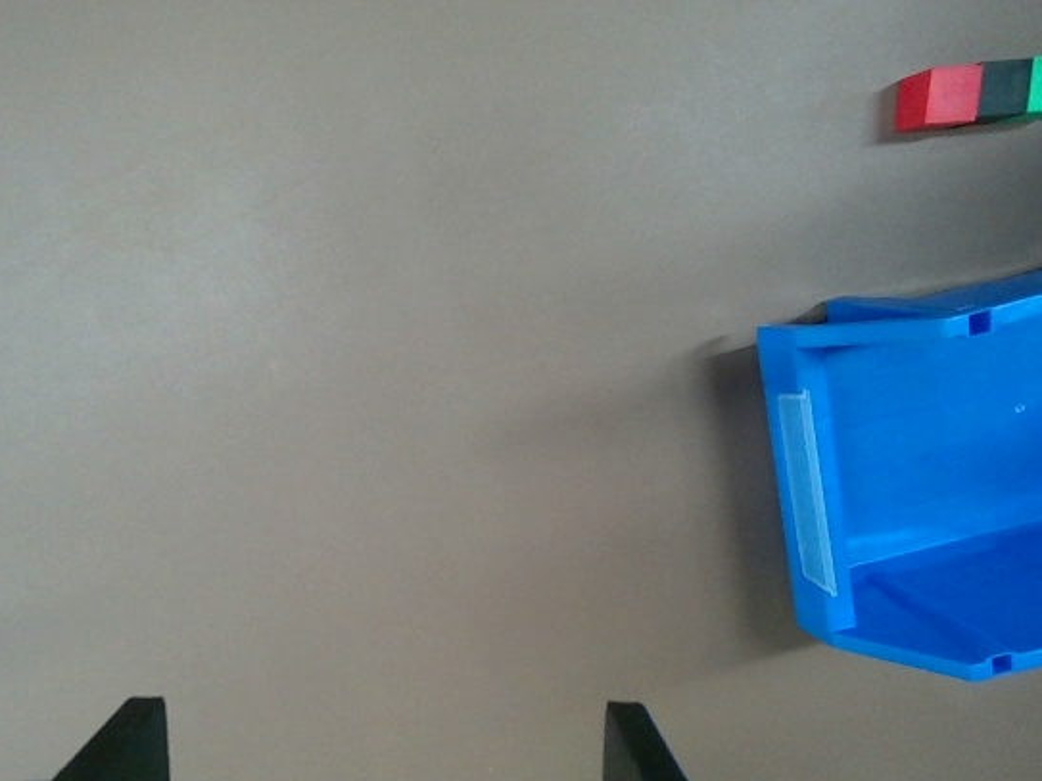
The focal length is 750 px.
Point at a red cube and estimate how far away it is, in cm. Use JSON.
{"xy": [937, 96], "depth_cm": 50.6}
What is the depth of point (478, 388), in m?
0.568
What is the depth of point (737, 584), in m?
0.607
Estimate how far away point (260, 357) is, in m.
0.560
